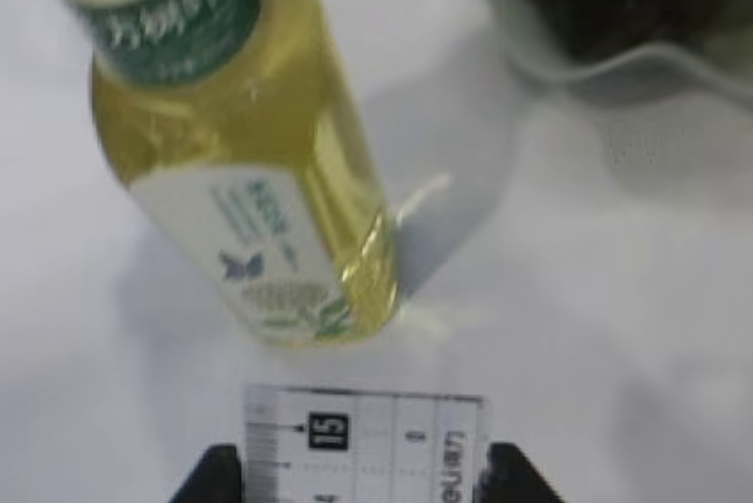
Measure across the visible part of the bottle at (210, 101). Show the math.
Physical span ≈ 6.3 cm
Edge pixels: (101, 149), (333, 49)
Span in the image = √((333 − 101)² + (149 − 49)²) = 253 px
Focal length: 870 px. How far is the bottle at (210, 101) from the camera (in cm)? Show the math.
Depth = focal length × physical span ÷ span in the image = 870 × 6.3 ÷ 253 = 21.7 cm
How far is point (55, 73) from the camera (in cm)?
40.7
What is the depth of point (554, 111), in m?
0.346
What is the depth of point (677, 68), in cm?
34.2
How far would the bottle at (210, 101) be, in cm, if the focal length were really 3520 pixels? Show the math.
Depth = focal length × physical span ÷ span in the image = 3520 × 6.3 ÷ 253 = 87.7 cm
